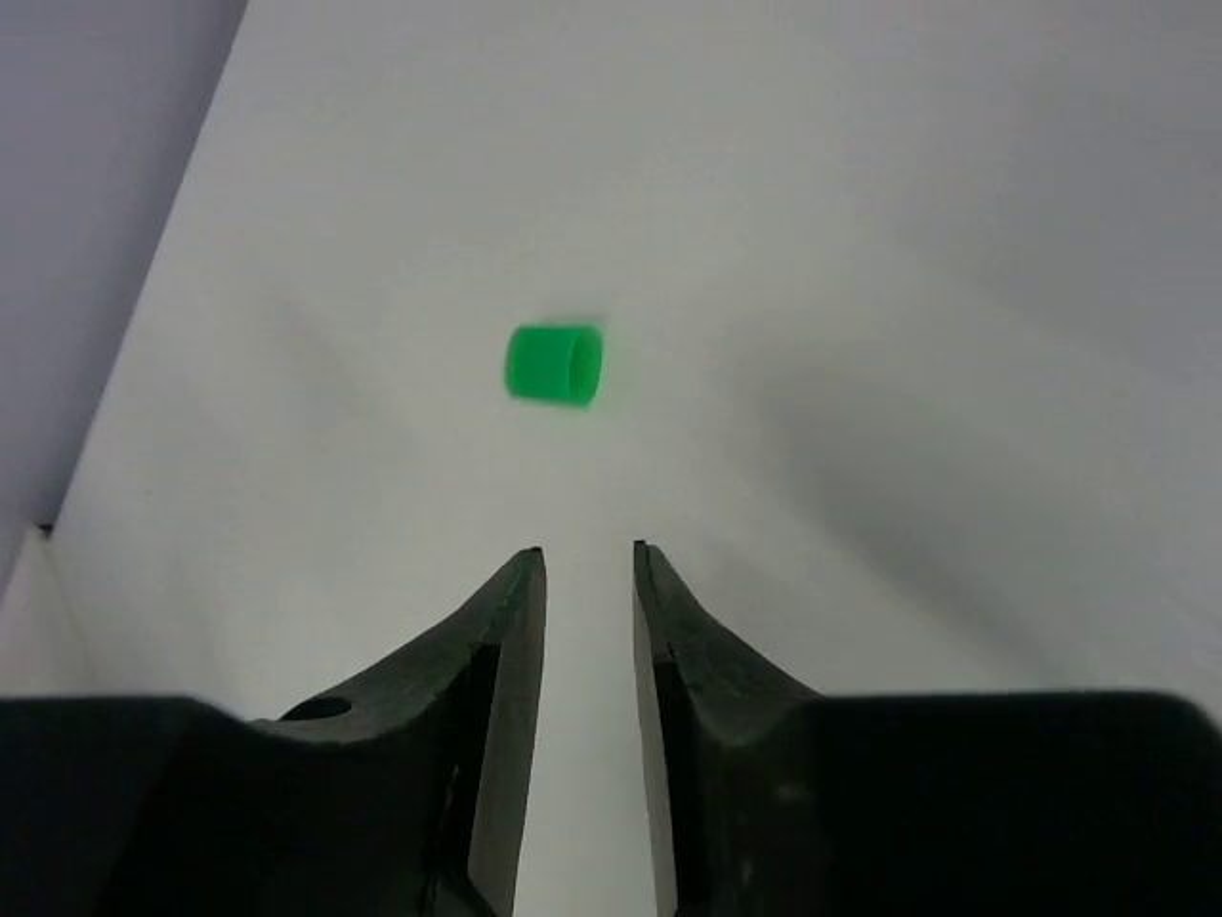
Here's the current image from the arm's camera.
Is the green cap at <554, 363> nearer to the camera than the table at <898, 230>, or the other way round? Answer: The table
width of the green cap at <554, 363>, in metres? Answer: 0.034 meters
